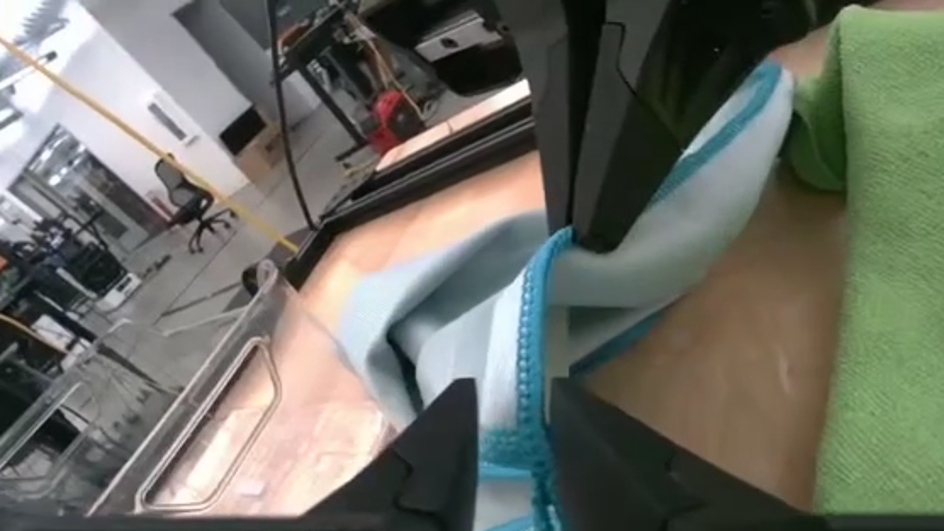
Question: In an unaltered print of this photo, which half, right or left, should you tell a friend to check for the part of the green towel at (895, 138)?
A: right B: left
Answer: A

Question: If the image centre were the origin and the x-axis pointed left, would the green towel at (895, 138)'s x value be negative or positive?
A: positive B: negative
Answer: B

